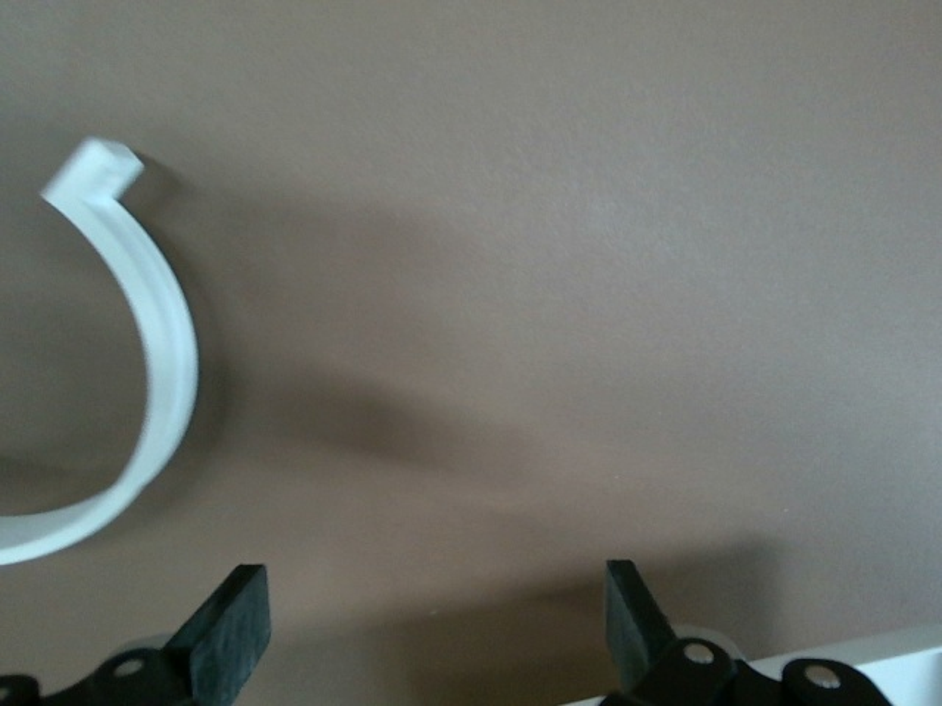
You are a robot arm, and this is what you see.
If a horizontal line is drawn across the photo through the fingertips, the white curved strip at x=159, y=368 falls above it.
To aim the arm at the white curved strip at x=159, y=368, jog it 104 millimeters left and 55 millimeters up.
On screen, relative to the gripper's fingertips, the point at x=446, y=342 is higher.
